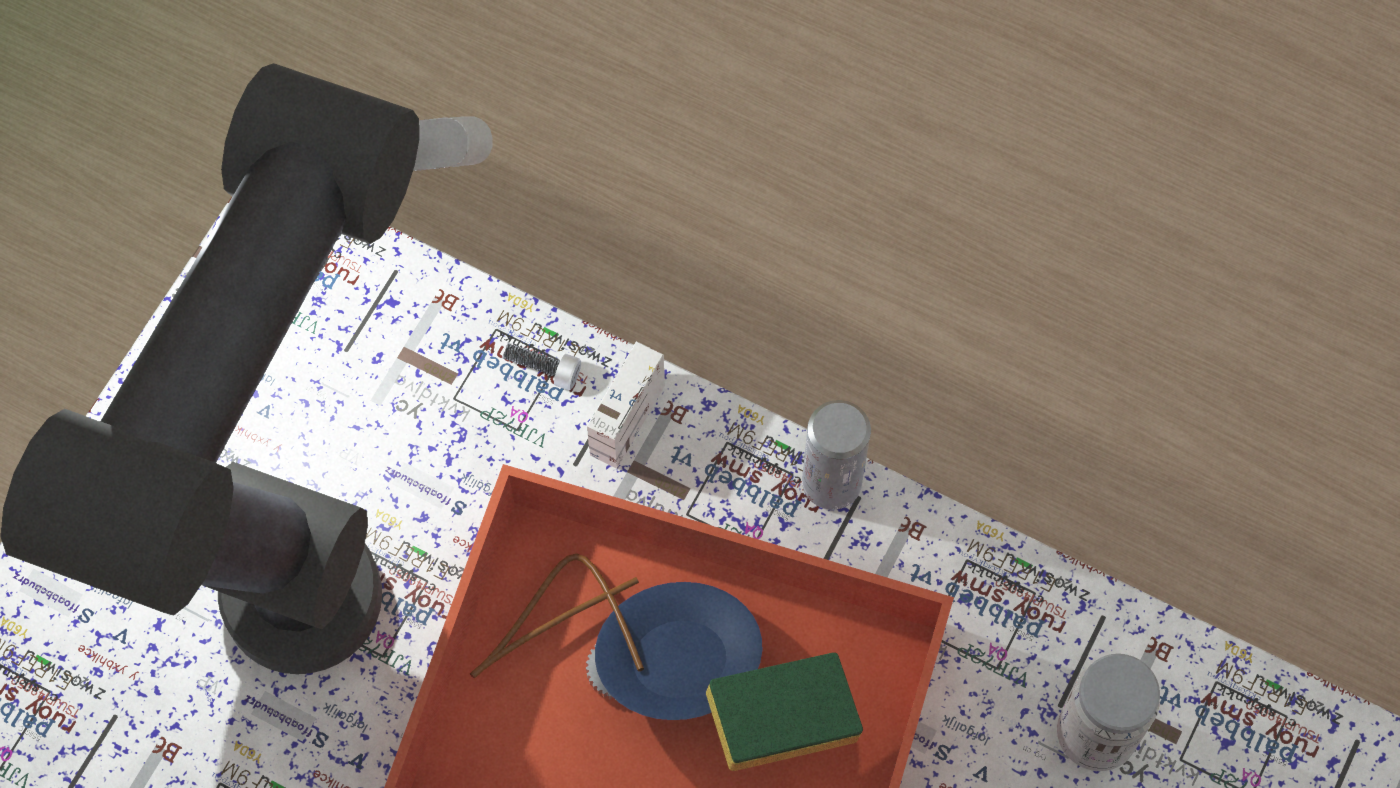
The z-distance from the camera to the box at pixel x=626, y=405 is 2.17 metres.
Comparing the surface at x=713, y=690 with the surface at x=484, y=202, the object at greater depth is the surface at x=484, y=202.
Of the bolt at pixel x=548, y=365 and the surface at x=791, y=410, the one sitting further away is the surface at x=791, y=410.
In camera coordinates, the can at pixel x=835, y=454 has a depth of 2.09 metres.
